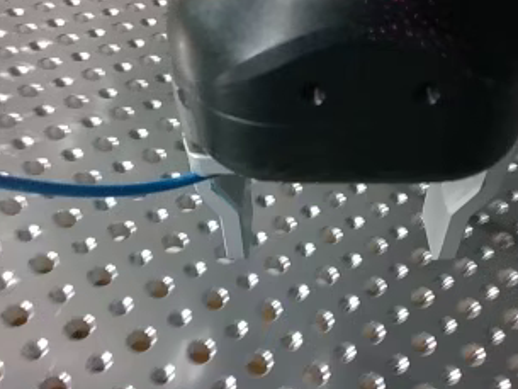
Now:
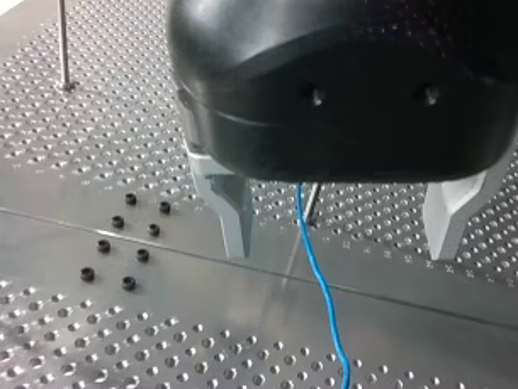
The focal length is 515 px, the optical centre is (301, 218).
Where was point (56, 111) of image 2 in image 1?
out of view
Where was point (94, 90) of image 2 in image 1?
out of view
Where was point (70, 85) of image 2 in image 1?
out of view
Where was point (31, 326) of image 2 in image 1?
out of view
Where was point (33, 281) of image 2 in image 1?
out of view
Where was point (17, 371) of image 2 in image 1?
out of view
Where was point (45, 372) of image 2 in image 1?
out of view
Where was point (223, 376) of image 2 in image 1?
out of view
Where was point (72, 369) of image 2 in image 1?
out of view
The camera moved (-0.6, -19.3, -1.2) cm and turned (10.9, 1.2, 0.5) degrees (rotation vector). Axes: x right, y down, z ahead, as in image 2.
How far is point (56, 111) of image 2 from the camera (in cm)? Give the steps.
In image 1: out of view, so can't triangulate
Depth ~ 53.5 cm
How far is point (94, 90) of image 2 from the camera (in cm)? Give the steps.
In image 1: out of view, so can't triangulate
Depth ~ 57.6 cm
